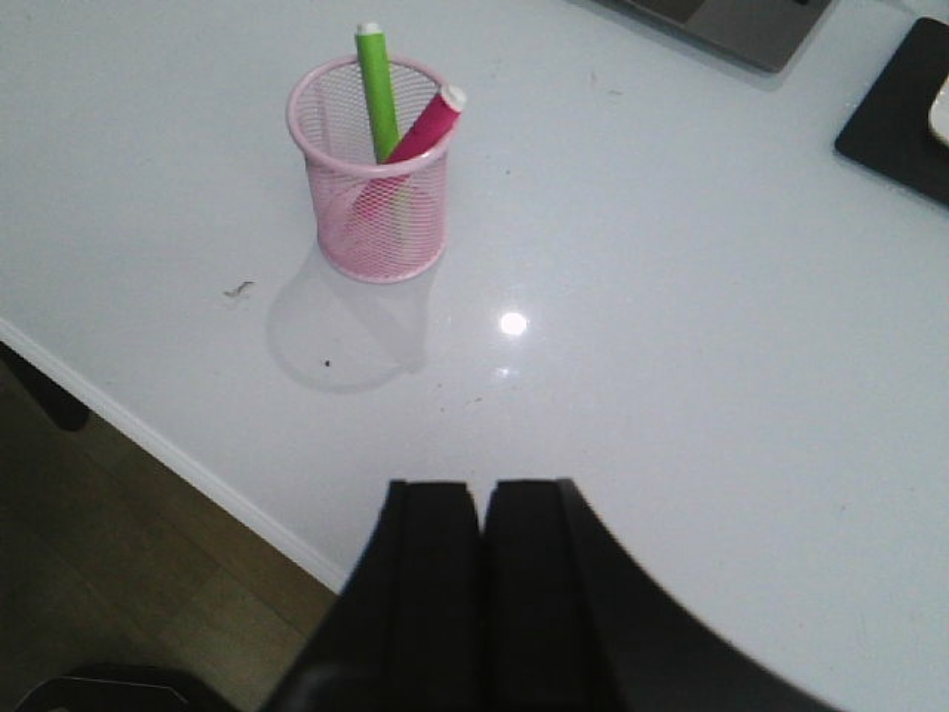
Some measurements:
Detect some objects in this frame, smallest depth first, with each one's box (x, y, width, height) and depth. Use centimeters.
1. pink marker: [386, 85, 81, 78], 37.0 cm
2. green marker: [356, 22, 44, 141], 38.4 cm
3. pink mesh pen holder: [286, 55, 166, 228], 39.7 cm
4. white computer mouse: [928, 76, 21, 71], 52.6 cm
5. black mouse pad: [835, 18, 114, 187], 53.4 cm

